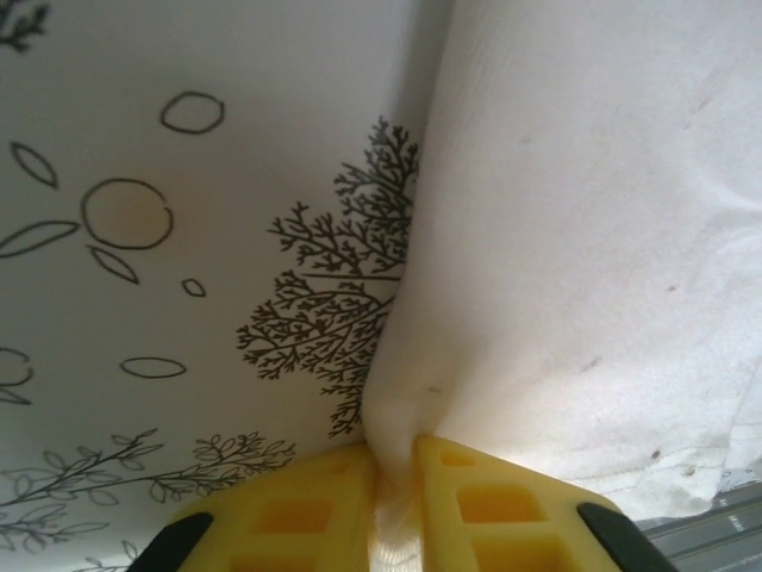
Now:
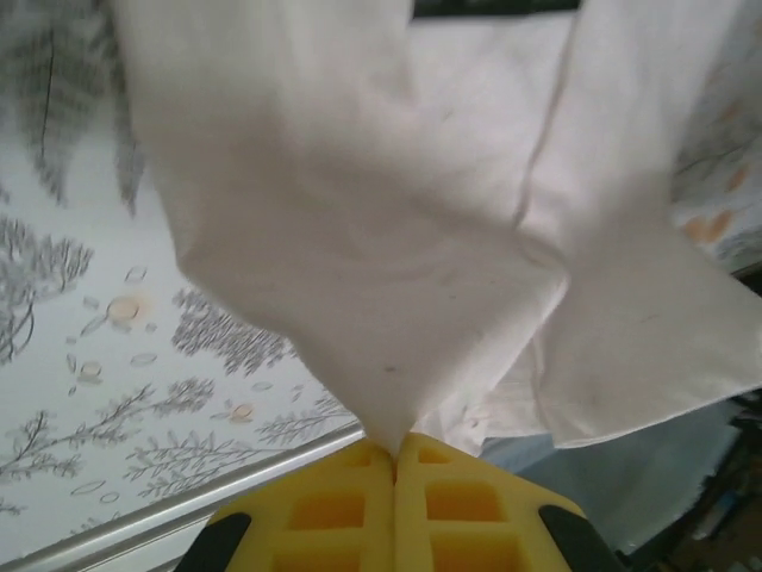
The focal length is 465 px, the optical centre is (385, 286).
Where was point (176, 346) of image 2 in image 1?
[244, 351]
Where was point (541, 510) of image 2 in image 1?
on the gripper
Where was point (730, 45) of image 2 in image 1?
out of view
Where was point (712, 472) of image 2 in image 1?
out of view
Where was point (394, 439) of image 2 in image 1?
on the gripper
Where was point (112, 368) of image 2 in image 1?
[67, 375]
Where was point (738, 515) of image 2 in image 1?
out of view
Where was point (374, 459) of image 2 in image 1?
on the gripper
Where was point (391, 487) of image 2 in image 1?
on the gripper
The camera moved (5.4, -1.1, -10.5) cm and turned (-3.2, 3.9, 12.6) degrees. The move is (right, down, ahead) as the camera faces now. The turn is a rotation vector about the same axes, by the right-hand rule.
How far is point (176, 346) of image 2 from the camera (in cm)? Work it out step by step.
Match in image 1: (244, 351)
Lens distortion: small
Corrected for the turn = (244, 351) rotated by (3.2, -3.9, -12.6) degrees = (225, 359)
Disparity in x = 225 − 176 = 49 px
Pixels from centre = 225 − 385 = -160 px
Depth = (focal length × move right − pixels from centre × move ahead) / disparity = (465 × 5.4 − (-160) × (-10.5)) / 49 = (2511 − 1680) / 49 = 831 / 49 = 17.0 cm
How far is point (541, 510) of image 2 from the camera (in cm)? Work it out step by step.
Match in image 1: it moves with the camera, so can't triangulate
Depth by eye ≈ 6.2 cm
